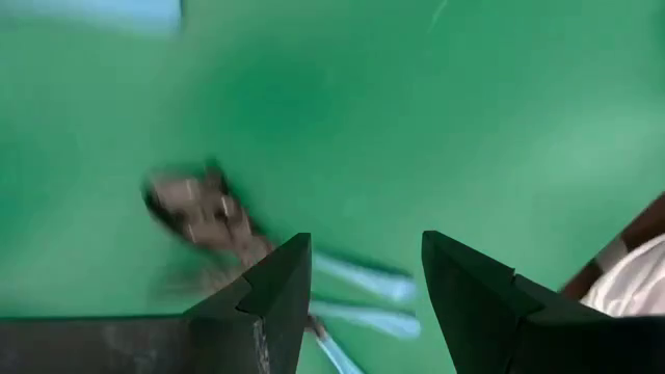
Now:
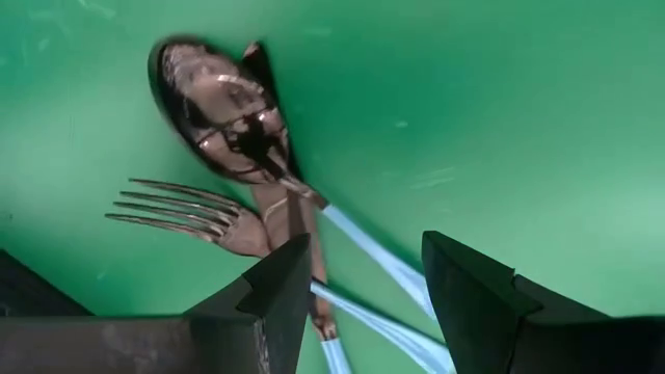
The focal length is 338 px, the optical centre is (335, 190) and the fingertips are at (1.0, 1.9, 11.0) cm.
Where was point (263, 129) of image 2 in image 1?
[226, 215]
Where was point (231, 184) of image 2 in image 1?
[219, 254]
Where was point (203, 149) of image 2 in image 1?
[191, 236]
